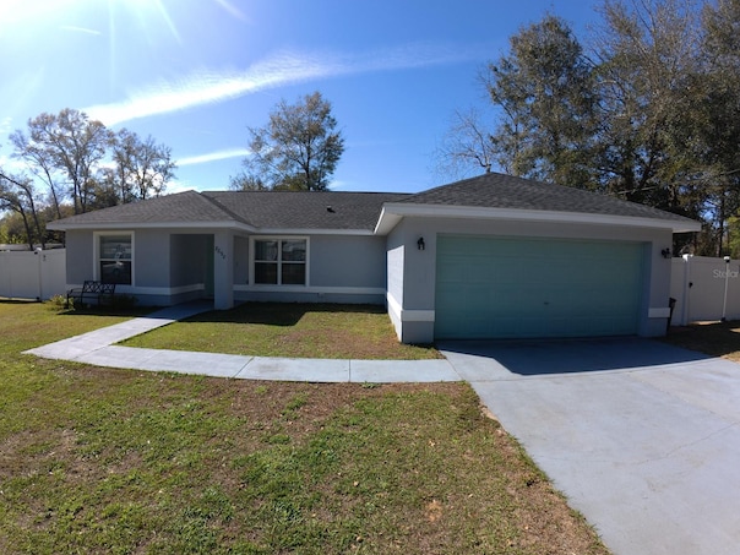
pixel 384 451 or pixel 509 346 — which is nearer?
pixel 384 451

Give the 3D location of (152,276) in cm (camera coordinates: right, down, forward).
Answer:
(-714, -5, 1197)

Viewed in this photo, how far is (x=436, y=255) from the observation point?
772 centimetres

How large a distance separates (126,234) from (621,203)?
47.9 ft

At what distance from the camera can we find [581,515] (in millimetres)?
2811

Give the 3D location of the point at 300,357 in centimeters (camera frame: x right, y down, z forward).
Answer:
(-126, 144, 666)

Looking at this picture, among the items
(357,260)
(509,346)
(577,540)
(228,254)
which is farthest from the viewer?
(357,260)

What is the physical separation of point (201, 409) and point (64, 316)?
8.75m

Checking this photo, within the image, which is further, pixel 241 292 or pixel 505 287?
pixel 241 292

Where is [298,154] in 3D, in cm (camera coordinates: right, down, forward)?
(-650, -1111, 3298)

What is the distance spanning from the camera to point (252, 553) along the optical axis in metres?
2.38

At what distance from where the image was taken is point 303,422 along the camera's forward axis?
13.8 feet

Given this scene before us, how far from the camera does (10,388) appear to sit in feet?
16.3

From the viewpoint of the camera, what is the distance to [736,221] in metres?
18.2

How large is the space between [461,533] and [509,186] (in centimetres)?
799

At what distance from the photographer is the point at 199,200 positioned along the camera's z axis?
42.6 ft

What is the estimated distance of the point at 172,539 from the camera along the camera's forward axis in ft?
8.10

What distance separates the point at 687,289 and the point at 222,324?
42.3 feet

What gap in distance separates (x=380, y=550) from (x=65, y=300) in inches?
538

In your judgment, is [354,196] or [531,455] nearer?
[531,455]

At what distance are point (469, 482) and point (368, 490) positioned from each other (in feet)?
2.91

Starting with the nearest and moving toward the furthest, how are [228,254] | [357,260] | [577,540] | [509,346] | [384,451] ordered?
[577,540]
[384,451]
[509,346]
[228,254]
[357,260]

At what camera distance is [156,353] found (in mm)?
6643
